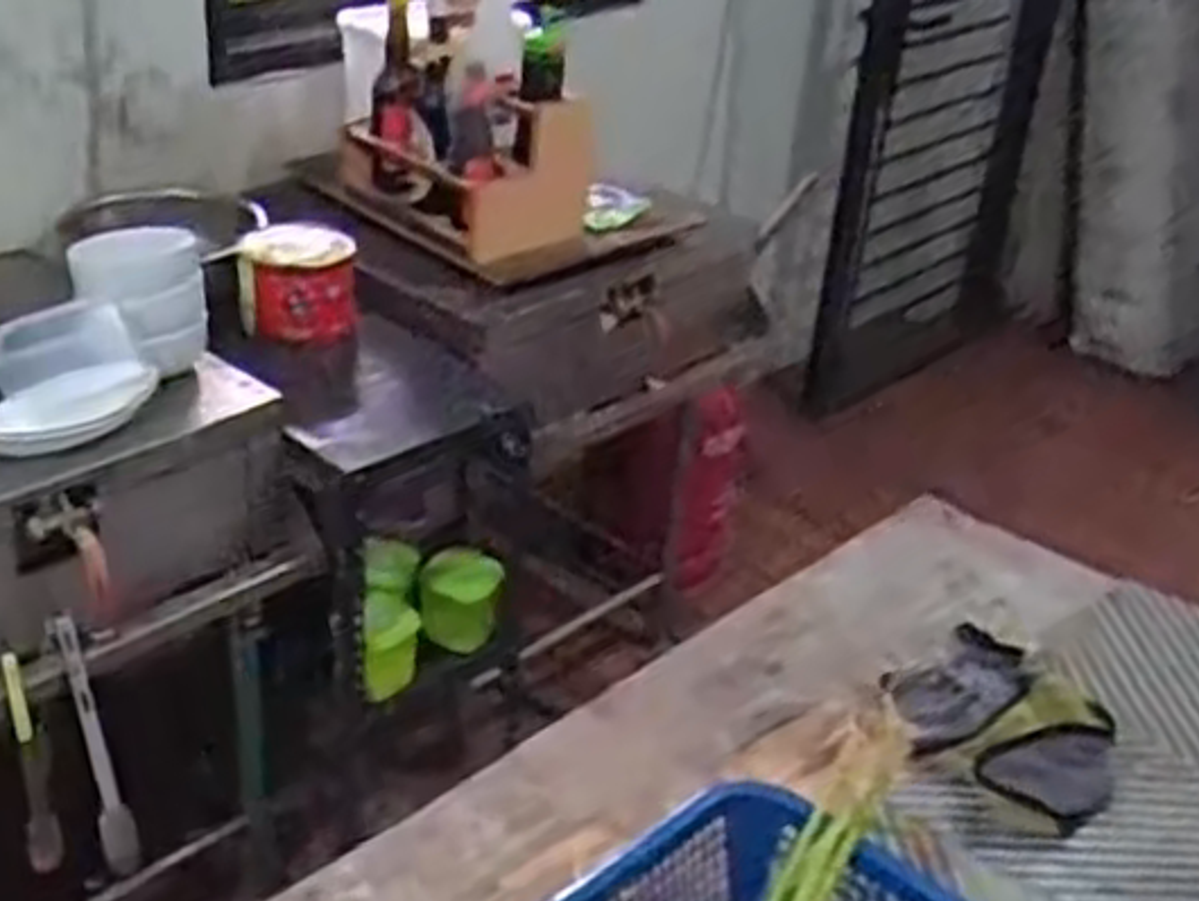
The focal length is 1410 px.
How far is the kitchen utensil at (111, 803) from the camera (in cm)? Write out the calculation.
Opposite edges: (62, 614), (128, 875)
Physical size ≈ 27.6 cm
Size in the image = √((128 − 62)² + (875 − 614)²) = 269 px
Distance from the camera = focal length × physical size ÷ size in the image = 1410 × 27.6 ÷ 269 = 144.7 cm
